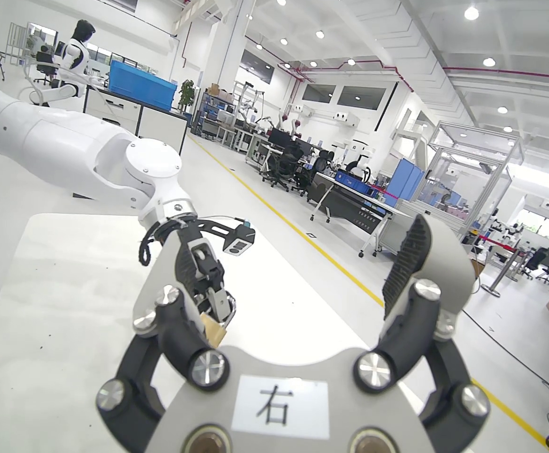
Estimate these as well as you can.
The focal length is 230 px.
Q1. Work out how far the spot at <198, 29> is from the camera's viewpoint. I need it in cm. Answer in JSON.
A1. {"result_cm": 544.8}

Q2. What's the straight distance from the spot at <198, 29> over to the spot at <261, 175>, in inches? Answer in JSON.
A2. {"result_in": 170.3}

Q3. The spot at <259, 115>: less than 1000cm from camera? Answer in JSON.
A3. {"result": true}

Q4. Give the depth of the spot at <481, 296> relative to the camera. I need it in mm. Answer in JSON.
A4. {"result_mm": 2867}

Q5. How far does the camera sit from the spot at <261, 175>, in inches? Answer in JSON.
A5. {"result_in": 204.8}

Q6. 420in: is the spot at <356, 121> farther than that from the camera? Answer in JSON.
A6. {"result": false}

